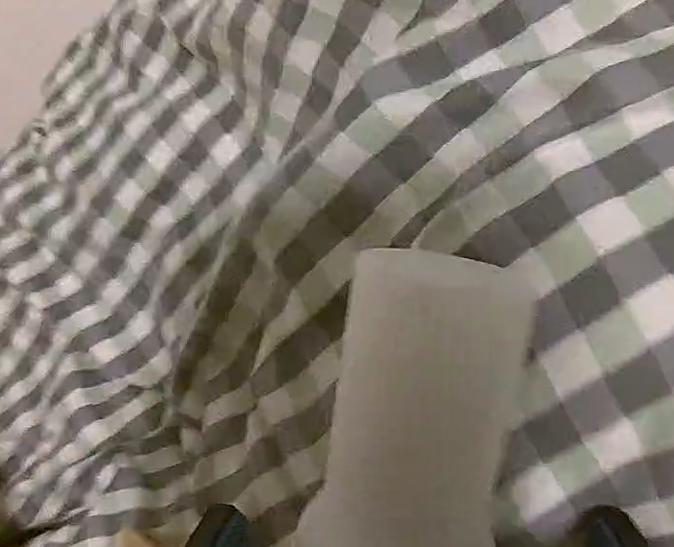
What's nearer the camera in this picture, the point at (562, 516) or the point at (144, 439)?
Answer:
point at (562, 516)
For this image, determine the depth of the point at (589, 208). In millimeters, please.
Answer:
104
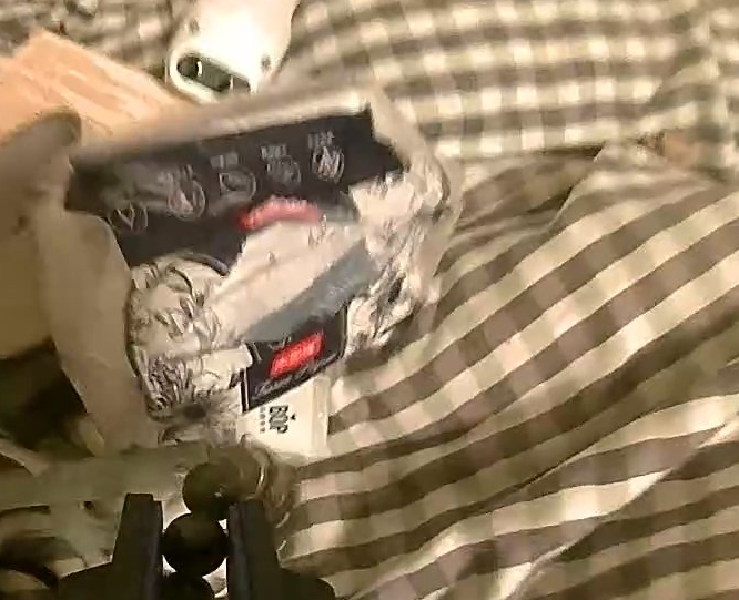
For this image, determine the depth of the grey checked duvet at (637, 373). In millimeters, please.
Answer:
190
